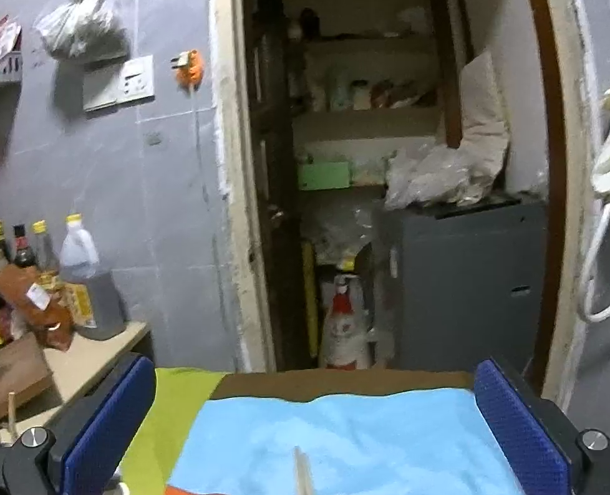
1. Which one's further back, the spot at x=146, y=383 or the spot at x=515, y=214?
The spot at x=515, y=214
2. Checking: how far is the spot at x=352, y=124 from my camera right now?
191.2 cm
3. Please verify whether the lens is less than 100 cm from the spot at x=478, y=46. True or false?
False
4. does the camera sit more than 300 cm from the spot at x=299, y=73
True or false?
False
